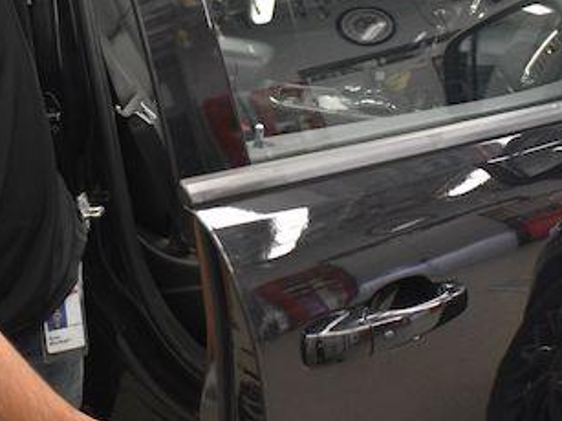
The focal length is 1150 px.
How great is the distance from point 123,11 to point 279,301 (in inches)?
27.1

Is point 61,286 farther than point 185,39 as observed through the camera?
Yes

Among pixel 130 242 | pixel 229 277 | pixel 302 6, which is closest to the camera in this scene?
pixel 229 277

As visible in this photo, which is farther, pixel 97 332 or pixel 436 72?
pixel 97 332

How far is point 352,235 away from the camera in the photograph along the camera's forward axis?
1.17 meters

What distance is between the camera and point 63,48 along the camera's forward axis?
166cm

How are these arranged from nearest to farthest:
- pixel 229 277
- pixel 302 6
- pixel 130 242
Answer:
1. pixel 229 277
2. pixel 302 6
3. pixel 130 242

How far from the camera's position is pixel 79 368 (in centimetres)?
151

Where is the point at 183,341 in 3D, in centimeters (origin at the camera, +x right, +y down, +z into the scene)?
(-15, 20, 172)

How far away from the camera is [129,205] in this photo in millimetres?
1709

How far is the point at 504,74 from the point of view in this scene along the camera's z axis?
151 centimetres

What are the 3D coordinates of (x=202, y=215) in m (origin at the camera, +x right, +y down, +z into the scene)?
(-0.07, 0.00, 1.08)

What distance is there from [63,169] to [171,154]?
24.6 inches

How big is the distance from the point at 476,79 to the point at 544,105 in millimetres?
90

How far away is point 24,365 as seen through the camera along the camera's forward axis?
1.16m

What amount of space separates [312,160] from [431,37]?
13.2 inches

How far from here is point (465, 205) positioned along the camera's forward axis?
4.18 feet

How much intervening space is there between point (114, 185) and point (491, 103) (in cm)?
56

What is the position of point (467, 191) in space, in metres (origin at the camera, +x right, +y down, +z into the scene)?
(0.20, -0.02, 1.29)

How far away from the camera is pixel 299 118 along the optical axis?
1271 millimetres

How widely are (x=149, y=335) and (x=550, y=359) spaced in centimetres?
62

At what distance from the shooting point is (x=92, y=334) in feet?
5.67

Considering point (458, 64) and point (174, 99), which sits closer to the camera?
point (174, 99)
